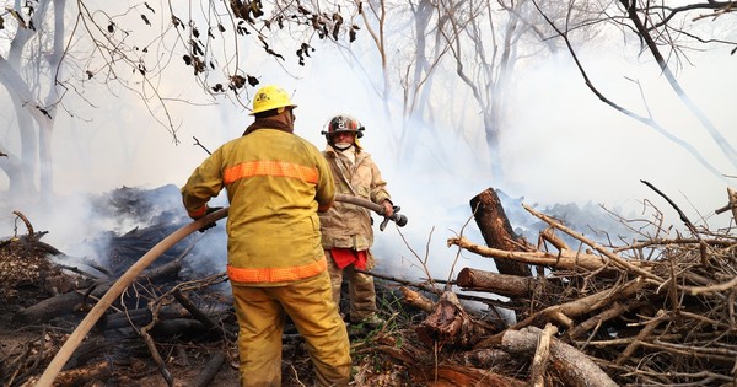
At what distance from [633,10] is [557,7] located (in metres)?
12.1

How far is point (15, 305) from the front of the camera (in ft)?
14.9

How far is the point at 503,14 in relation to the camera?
46.1ft

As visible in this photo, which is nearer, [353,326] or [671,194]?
[353,326]

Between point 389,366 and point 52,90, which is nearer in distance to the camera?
point 389,366

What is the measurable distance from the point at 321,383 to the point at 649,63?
14.9m

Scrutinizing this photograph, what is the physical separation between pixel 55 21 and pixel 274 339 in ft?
34.0

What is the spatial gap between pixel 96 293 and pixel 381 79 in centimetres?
1146

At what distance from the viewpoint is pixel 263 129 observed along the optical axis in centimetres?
288

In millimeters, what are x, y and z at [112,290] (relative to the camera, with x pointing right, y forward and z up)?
(-1382, 2588, -524)

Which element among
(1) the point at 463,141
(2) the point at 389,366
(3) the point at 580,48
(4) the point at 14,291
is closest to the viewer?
(2) the point at 389,366

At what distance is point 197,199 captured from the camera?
2.81 meters

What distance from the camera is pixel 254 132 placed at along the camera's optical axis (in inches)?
112

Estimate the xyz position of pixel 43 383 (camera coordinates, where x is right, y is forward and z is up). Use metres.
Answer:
(-1.57, 2.31, -0.92)

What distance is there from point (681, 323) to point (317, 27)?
2.77 meters

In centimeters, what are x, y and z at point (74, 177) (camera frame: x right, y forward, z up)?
(-721, 1175, 39)

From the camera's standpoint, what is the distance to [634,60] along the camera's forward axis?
14609 millimetres

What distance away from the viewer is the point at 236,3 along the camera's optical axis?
9.52 feet

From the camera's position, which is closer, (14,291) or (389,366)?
(389,366)

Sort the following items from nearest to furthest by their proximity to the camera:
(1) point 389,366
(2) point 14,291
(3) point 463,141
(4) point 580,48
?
(1) point 389,366 → (2) point 14,291 → (4) point 580,48 → (3) point 463,141

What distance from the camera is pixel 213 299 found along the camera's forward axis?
470 centimetres

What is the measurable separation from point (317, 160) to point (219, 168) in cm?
58

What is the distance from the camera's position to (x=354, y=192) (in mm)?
4039
